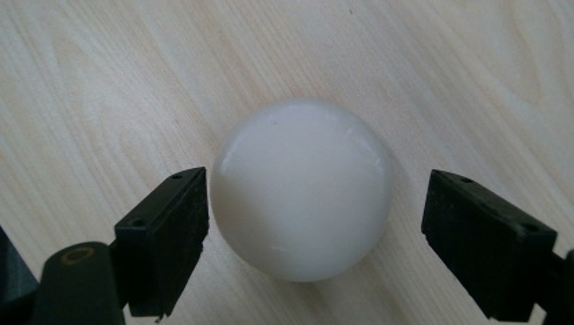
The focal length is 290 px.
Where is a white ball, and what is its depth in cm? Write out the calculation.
Location: (302, 172)
Endpoints: (261, 270), (341, 109)
Span in pixels = √((341 - 261)² + (270 - 109)²) = 180 px
True span ≈ 6.2 cm
Depth = focal length × true span / span in pixels = 290 × 6.2 / 180 = 10.0 cm
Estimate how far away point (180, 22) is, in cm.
13.1
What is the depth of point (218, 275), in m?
0.132
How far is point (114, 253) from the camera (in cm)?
6.4
